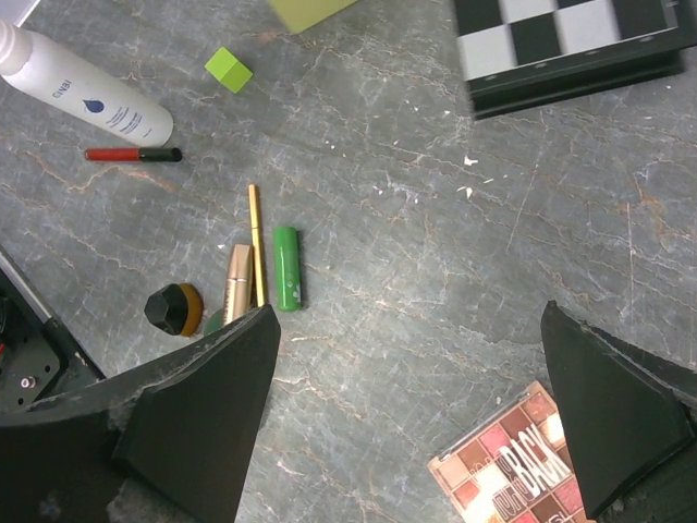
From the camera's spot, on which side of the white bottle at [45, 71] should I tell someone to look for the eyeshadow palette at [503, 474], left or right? Right
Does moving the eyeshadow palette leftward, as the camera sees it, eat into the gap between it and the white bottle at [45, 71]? Yes
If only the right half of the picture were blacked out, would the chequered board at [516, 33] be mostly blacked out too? Yes
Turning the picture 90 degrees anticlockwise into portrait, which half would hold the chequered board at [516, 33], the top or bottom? Top
